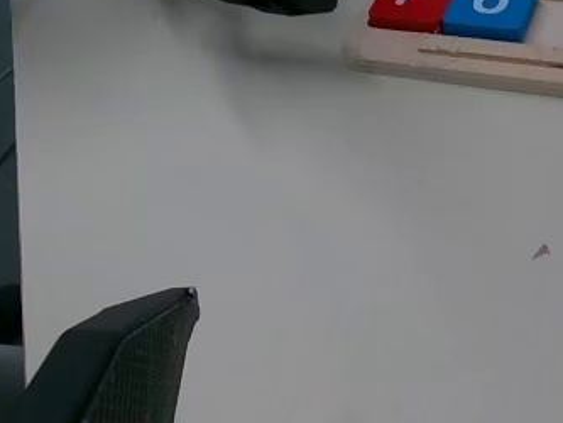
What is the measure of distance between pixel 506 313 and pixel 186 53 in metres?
0.19

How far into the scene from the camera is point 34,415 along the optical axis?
65mm

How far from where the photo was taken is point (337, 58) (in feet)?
0.93

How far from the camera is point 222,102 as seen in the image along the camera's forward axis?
285 millimetres

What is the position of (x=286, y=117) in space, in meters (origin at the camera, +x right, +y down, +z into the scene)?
(0.002, -0.037, 0.269)

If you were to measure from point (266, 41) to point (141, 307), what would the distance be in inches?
8.98

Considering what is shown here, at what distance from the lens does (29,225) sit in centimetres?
28.0

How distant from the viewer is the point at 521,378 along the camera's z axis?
17.4 centimetres

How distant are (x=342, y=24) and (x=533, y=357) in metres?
0.17

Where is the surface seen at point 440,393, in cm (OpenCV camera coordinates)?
(4.4, 5.1, 17.9)

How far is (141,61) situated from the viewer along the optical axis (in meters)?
0.32

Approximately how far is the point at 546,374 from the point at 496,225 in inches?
2.12

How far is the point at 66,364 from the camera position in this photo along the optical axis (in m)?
0.07

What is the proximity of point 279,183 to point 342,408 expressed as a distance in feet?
0.30

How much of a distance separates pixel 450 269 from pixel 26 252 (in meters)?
0.17

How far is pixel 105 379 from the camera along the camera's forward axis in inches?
2.76

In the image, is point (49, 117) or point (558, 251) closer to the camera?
point (558, 251)

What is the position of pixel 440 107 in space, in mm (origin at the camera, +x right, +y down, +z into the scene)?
(60, -39, 250)

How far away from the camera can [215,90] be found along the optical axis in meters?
0.29
